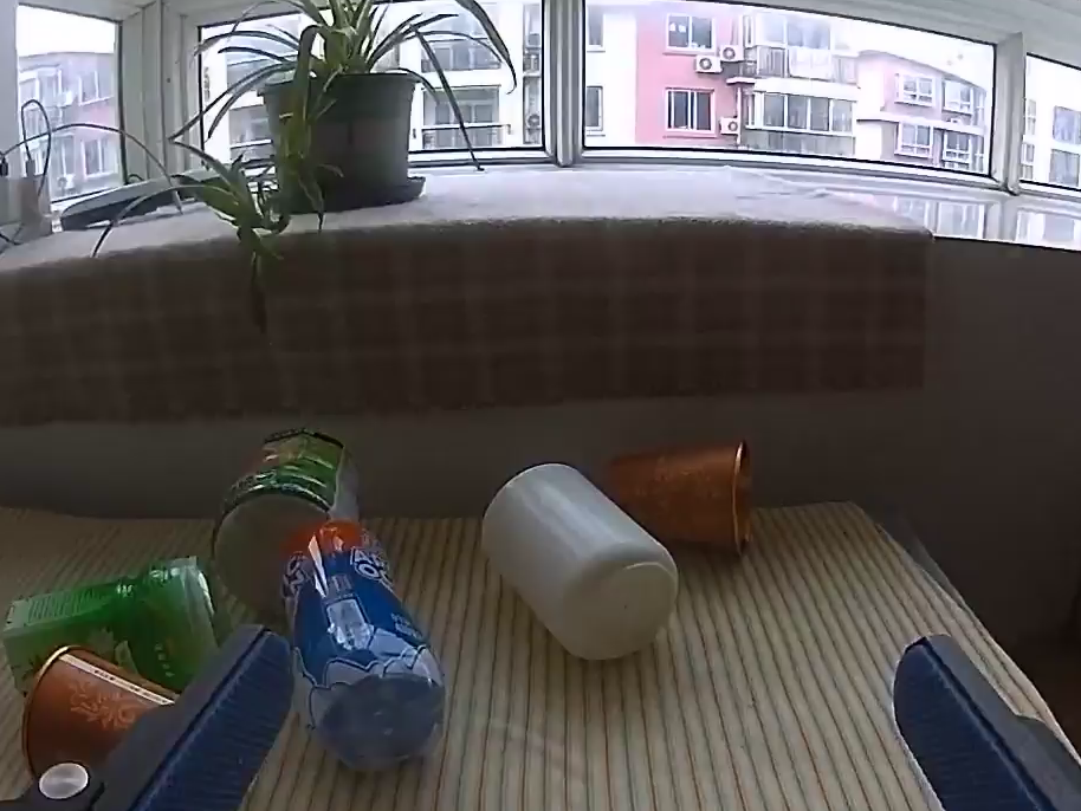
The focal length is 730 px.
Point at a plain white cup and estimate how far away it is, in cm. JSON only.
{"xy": [597, 579], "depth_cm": 33.9}
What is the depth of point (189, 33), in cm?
102.5
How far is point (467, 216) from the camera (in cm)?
48.7
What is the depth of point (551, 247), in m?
0.484
